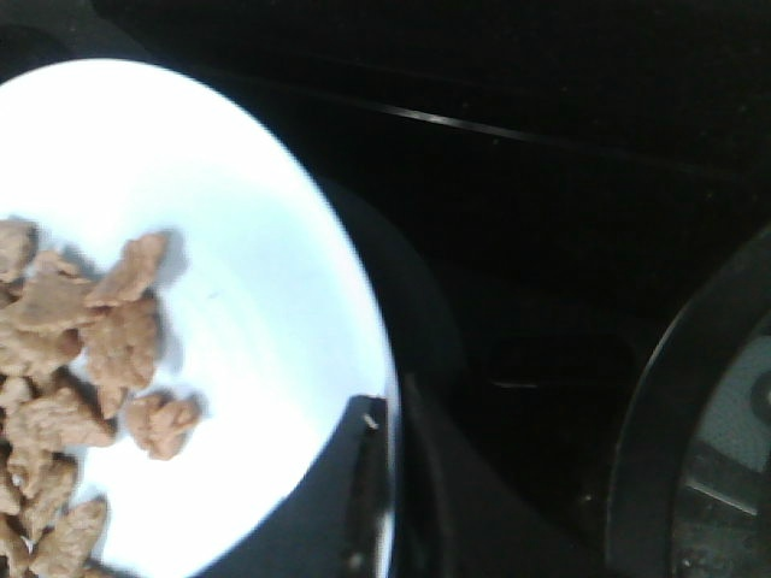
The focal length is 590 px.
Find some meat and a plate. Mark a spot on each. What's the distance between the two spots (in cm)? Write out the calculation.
Meat: pixel (63, 550), depth ≈ 15.9 cm
Plate: pixel (118, 149), depth ≈ 14.7 cm
Offset in the image plane ≈ 10.6 cm
Depth offset = 15.9 - 14.7 = 1.2 cm
Straight-line distance = √(offset in the image plane² + depth offset²) = √(10.6² + 1.2²) = 10.7 cm
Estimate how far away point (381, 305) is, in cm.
16.1
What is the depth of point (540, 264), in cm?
15.2
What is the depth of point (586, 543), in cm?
13.8
